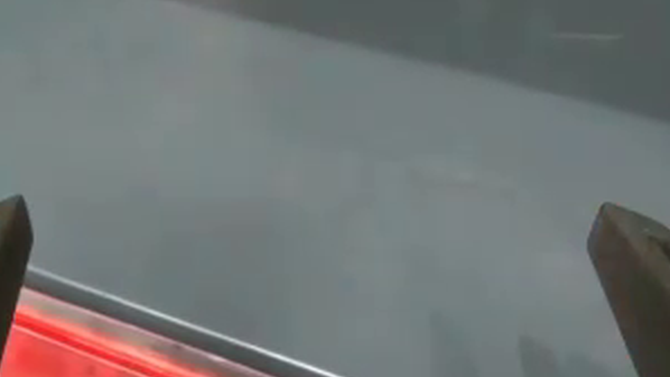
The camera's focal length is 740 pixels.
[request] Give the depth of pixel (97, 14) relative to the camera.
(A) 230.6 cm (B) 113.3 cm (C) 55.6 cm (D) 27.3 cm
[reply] D
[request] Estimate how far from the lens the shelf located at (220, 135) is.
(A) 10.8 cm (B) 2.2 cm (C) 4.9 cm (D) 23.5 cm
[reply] D
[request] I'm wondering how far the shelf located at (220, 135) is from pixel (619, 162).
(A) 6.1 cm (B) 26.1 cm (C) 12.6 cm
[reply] C
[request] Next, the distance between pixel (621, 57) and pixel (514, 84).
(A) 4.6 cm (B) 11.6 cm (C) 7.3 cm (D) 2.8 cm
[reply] A
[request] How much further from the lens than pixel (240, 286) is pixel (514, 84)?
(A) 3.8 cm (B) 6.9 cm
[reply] B
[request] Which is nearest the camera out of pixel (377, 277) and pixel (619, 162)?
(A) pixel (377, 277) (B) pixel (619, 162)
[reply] A
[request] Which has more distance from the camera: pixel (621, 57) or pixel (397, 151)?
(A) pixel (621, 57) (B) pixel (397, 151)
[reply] A
